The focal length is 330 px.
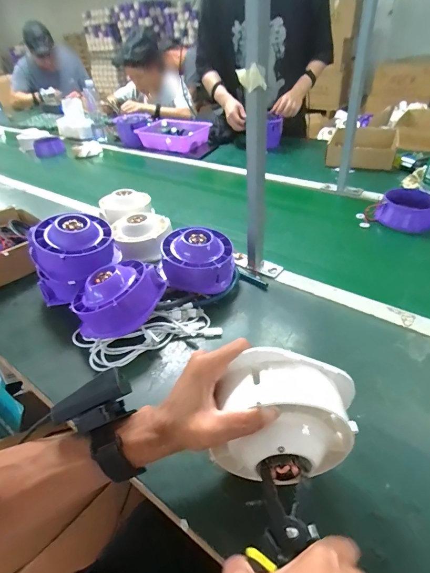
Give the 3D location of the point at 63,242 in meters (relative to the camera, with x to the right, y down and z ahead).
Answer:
(-0.258, -0.075, 0.559)

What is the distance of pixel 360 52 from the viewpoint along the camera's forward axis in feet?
2.382

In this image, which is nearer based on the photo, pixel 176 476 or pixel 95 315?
pixel 176 476

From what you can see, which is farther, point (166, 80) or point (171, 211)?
point (166, 80)

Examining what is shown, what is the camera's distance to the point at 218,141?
1342 millimetres

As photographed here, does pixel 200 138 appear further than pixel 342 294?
Yes

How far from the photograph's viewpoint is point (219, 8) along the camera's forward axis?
113.8 cm

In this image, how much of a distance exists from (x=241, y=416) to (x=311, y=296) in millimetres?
360

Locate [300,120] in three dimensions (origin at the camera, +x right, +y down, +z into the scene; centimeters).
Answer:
(31.8, -61.6, 121.2)

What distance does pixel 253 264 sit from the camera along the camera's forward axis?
2.142 ft

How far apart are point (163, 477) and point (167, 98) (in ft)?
7.481

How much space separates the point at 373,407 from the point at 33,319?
55.8cm

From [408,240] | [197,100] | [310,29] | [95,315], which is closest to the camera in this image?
[95,315]

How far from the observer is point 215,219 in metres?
0.883

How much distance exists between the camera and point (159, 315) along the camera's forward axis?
54.5 cm

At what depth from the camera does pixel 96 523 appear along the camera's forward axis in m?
0.736

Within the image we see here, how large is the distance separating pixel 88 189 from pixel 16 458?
1.339 m

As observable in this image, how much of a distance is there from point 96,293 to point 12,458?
25.4cm

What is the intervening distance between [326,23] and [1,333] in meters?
1.509

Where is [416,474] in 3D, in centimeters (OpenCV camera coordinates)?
(21.1, 19.7, 34.4)

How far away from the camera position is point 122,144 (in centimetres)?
145.3

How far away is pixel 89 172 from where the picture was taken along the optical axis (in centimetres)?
144.8

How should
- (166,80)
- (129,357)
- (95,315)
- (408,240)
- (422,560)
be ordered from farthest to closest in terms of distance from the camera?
1. (166,80)
2. (408,240)
3. (95,315)
4. (129,357)
5. (422,560)
